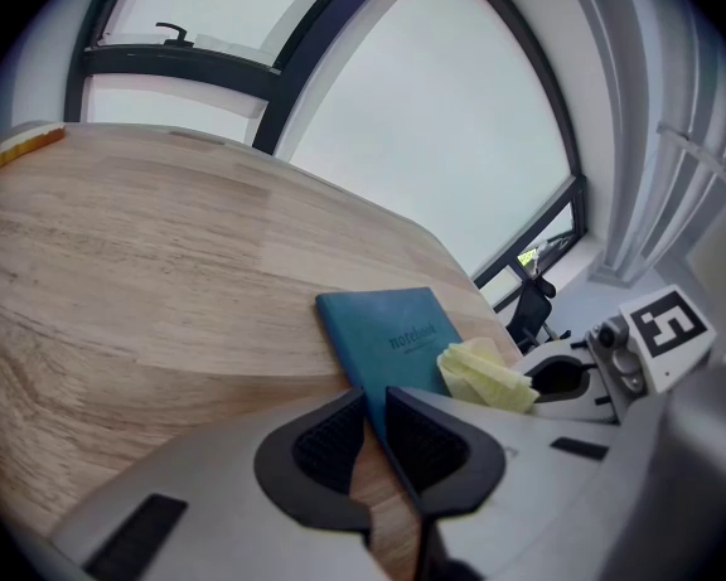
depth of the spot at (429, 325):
18 cm
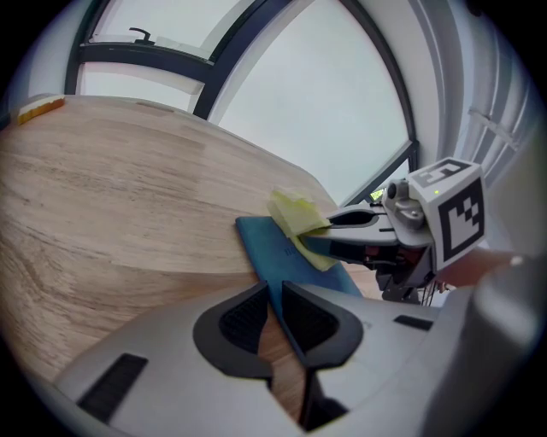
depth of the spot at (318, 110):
64 cm
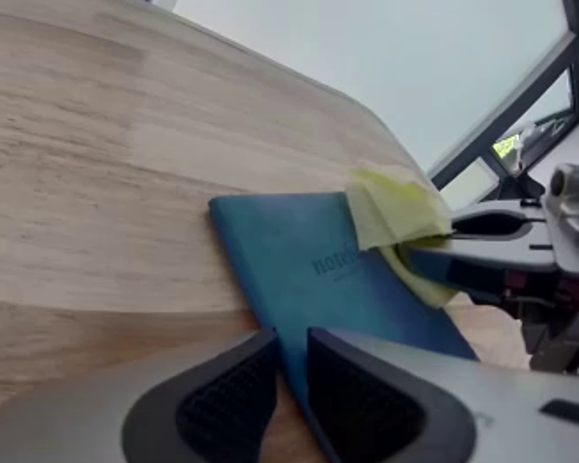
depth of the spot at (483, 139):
123 cm
